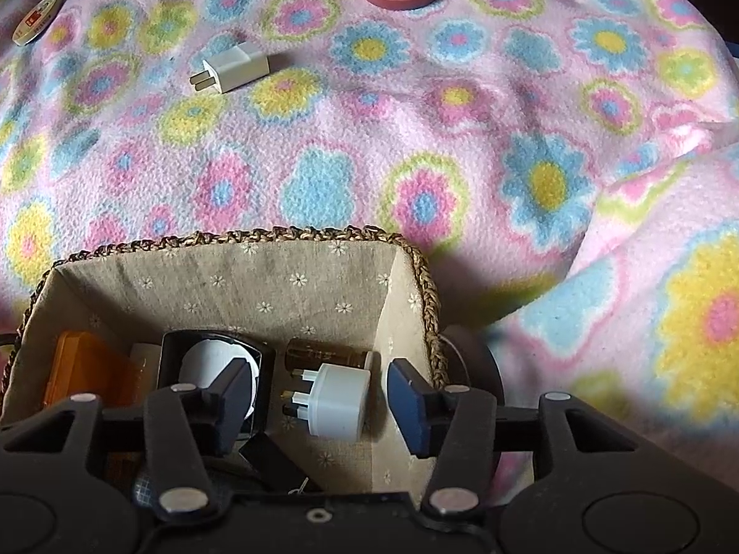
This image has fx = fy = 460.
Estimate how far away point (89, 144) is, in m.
0.305
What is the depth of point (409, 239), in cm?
24.4
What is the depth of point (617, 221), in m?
0.174
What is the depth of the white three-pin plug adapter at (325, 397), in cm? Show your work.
Real span ~ 4.1 cm
Edge pixels: (319, 437), (330, 364)
Apparent span = sqrt((330 - 319)**2 + (437 - 364)**2) = 74 px
Distance = focal length * real span / apparent span = 460 * 4.1 / 74 = 25.5 cm
